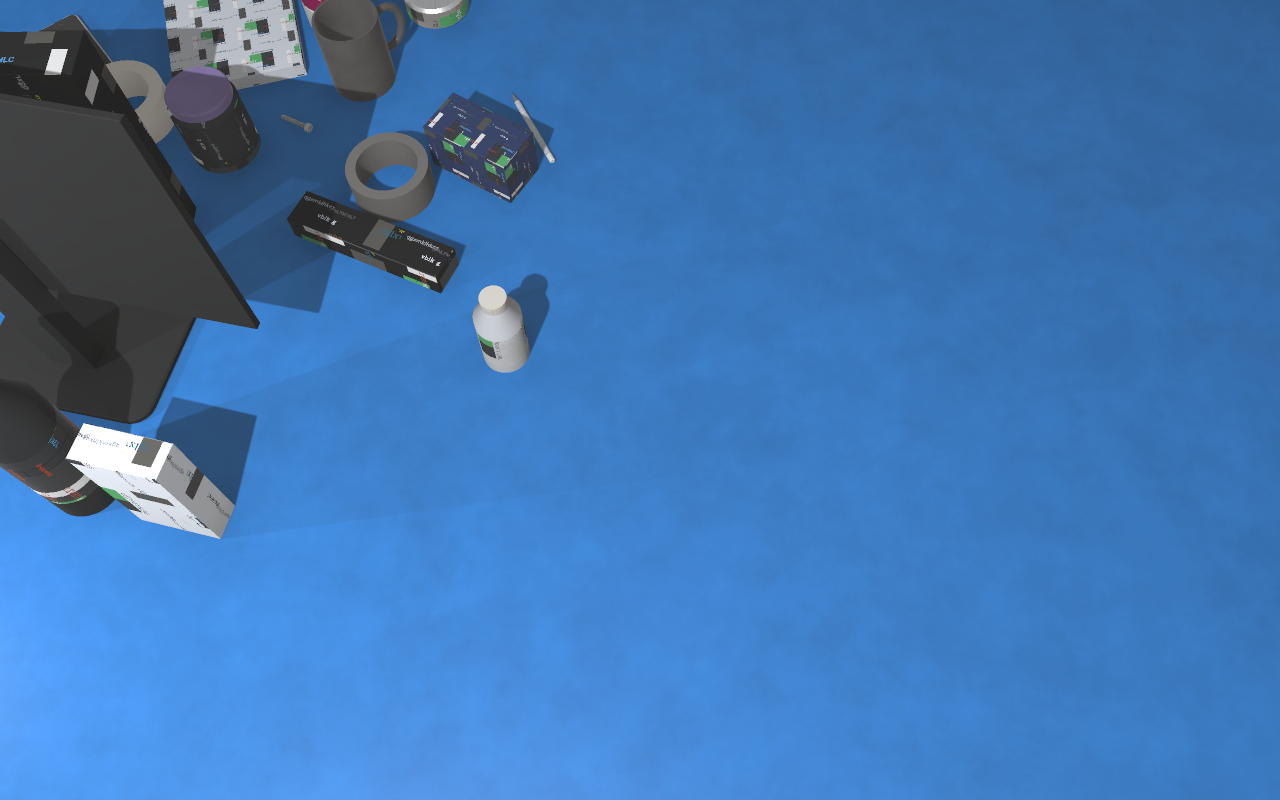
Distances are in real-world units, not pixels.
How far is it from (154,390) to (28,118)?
444 millimetres

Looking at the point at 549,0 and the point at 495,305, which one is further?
the point at 549,0

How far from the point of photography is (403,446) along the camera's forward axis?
1221 millimetres

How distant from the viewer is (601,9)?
59.18 inches

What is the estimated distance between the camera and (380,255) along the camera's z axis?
50.76 inches

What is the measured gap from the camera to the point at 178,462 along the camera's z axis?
1.056 m

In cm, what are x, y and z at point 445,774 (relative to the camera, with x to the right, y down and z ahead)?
(-19.0, 36.6, 106.8)

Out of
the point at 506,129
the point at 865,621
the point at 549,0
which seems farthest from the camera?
the point at 549,0

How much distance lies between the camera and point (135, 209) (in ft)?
3.132

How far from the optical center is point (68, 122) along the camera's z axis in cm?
85.3

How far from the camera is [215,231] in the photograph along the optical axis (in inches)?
53.18

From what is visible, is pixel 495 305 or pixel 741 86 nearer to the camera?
pixel 495 305

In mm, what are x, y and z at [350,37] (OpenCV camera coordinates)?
(-381, -477, 1438)

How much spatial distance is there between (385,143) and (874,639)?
2.704ft

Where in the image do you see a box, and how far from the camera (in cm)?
[373, 241], 129.8 cm

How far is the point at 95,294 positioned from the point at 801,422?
2.509 feet

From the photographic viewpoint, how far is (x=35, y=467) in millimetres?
1073

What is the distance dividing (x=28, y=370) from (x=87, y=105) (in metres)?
0.334
